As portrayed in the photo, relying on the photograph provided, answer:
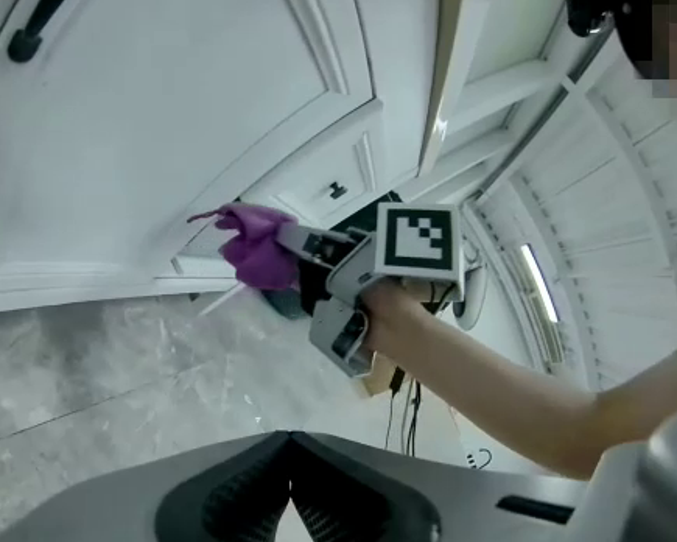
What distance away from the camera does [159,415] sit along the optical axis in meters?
0.356

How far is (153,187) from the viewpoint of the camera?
0.643 feet

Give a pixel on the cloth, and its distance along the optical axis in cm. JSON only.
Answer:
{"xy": [252, 242], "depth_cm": 26.9}

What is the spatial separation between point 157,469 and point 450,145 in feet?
9.512

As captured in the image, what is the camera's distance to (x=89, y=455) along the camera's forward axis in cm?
18.0

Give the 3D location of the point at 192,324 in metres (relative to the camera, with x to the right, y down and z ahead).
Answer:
(-0.437, 0.151, 0.604)

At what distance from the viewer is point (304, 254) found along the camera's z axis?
0.753 feet

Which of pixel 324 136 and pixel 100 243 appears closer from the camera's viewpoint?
pixel 100 243

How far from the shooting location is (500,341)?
4.026 meters

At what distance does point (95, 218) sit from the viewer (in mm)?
165

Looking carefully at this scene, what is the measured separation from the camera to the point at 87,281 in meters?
0.210

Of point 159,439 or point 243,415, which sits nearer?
point 159,439

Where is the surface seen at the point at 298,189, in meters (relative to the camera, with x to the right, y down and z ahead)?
(-0.059, -0.128, 0.362)

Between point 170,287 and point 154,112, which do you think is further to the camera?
point 170,287

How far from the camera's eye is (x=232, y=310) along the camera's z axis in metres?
0.831

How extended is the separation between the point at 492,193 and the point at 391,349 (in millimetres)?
4444

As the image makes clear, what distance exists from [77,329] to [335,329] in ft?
1.733

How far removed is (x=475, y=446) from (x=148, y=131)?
4.234 metres
